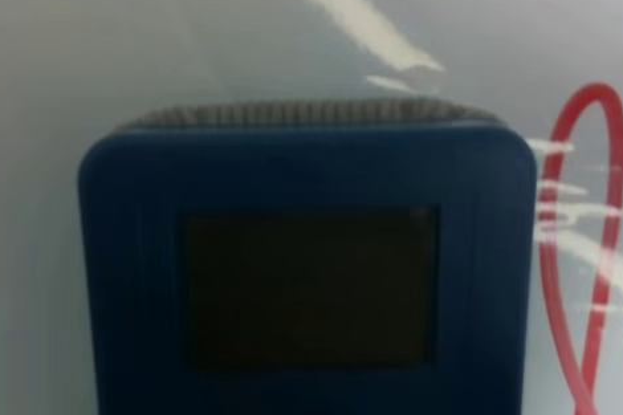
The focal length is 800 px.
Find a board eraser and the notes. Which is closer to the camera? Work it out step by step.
Board eraser: pixel (309, 350), depth ≈ 10.7 cm
Notes: pixel (597, 325), depth ≈ 13.9 cm
Depths: 10.7 < 13.9
Closer: board eraser
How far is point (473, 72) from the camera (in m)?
0.13
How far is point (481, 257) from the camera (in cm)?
10.5
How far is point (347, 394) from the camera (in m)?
0.11
